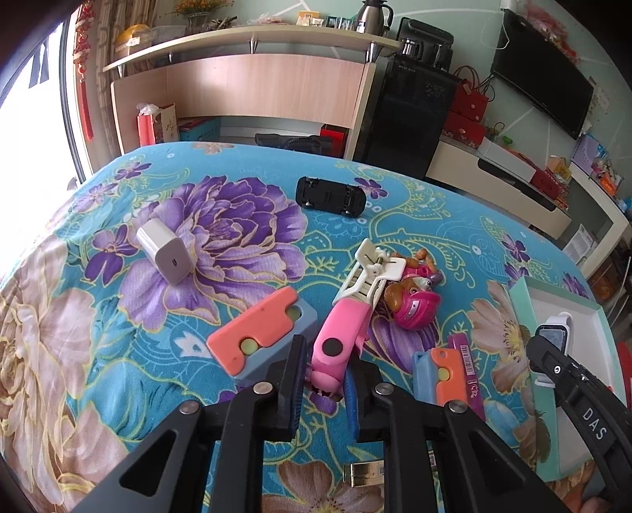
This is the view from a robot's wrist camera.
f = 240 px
Input: is the upside-down black toy car located at (330,195) behind the surface at (132,371) depth-wise
Output: Yep
Input: is the camera less than 87 millimetres away from the pink-helmeted pup toy located at (415,304)
Output: Nope
Input: How far is the white charger located at (164,251) from me, looking through this camera?
Output: 150 millimetres
Input: What's farther from the viewpoint: the surface at (339,462) or the surface at (360,405)?
Output: The surface at (339,462)
